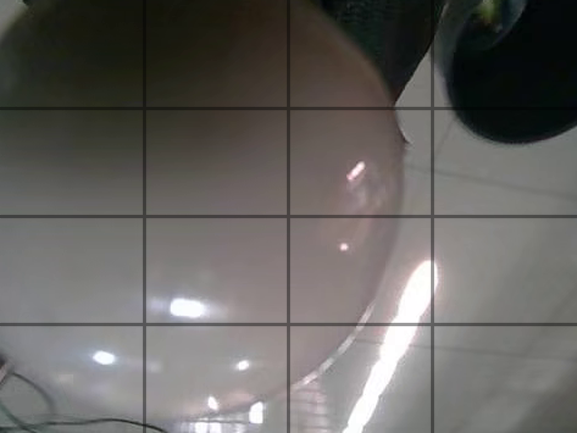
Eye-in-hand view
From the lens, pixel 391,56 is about 6.0 cm away.
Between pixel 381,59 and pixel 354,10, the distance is 0.7 cm.
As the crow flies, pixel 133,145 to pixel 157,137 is 0.2 cm.
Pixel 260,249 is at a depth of 4.8 cm.
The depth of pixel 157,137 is 4.6 cm.
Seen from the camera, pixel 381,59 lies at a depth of 6.0 cm.
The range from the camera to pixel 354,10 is 5.6 cm.
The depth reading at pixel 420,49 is 6.3 cm.
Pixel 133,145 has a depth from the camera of 4.5 cm.
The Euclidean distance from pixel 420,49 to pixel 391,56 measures 0.5 cm.
